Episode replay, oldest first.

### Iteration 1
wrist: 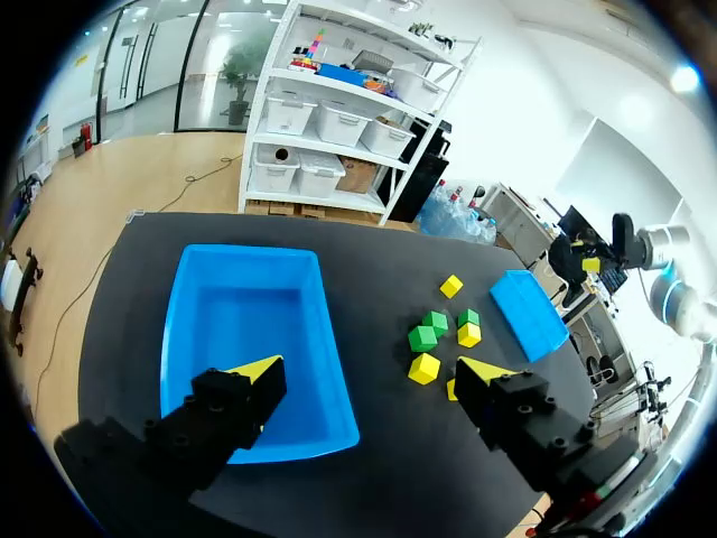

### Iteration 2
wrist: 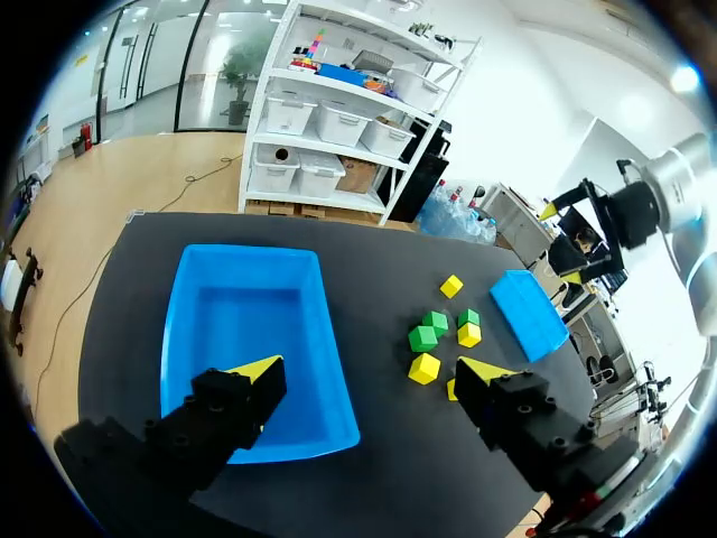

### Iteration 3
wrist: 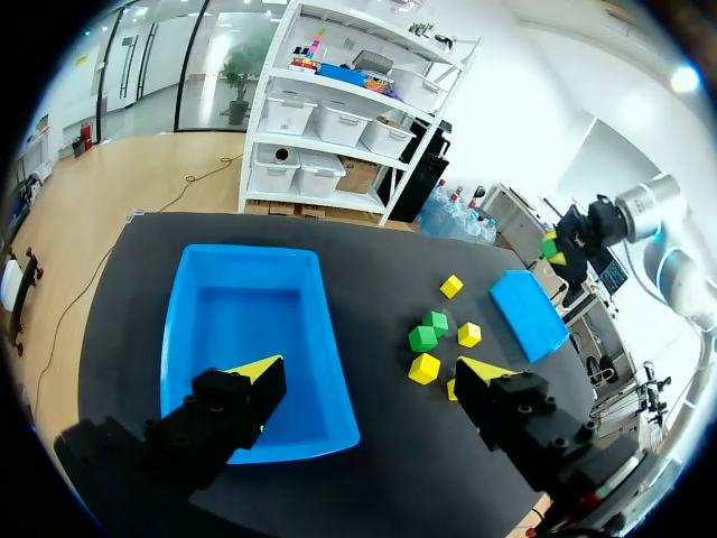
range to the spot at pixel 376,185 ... 1.96 m.
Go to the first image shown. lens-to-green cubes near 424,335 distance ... 0.33 m.
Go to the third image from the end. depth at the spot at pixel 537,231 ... 2.36 m.
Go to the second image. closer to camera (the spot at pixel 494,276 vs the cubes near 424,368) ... The cubes near 424,368.
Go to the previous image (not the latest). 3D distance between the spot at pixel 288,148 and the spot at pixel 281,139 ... 0.09 m.
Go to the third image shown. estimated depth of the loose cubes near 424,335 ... 0.33 m.
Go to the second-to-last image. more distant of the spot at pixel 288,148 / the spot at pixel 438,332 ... The spot at pixel 288,148.
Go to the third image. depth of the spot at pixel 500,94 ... 1.53 m.
